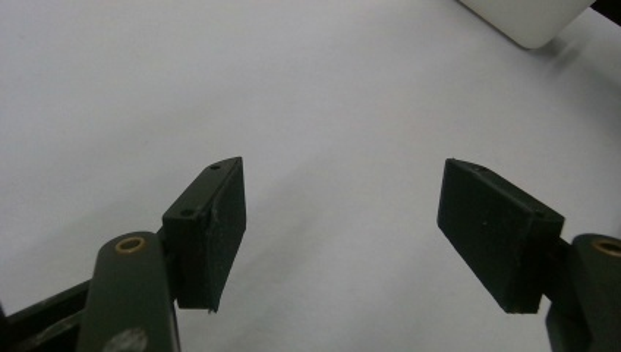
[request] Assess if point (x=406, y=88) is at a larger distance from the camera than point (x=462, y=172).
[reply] yes
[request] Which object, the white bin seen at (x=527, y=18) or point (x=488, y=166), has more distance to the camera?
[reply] the white bin seen at (x=527, y=18)
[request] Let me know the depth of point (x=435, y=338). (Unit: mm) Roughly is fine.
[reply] approximately 155 mm
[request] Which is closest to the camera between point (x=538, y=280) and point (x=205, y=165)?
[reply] point (x=538, y=280)
